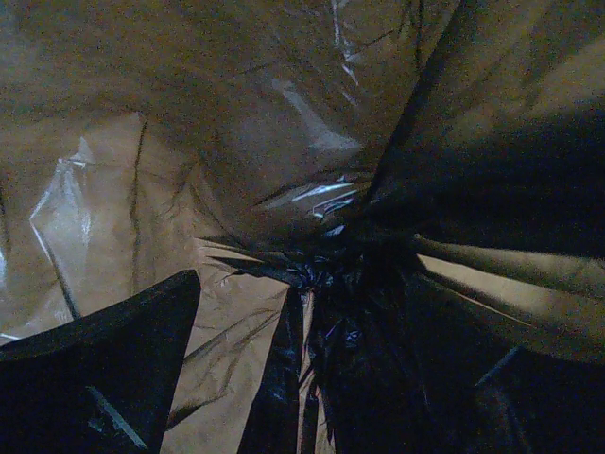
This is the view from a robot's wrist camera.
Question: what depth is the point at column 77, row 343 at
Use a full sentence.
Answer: The point at column 77, row 343 lies at roughly 70 millimeters from the camera.

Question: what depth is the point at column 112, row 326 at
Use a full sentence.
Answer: The point at column 112, row 326 lies at roughly 81 millimeters from the camera.

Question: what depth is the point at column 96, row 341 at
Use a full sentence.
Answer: The point at column 96, row 341 lies at roughly 75 millimeters from the camera.

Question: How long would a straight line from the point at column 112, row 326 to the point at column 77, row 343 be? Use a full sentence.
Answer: A string stretched from the point at column 112, row 326 to the point at column 77, row 343 would measure 11 millimeters.

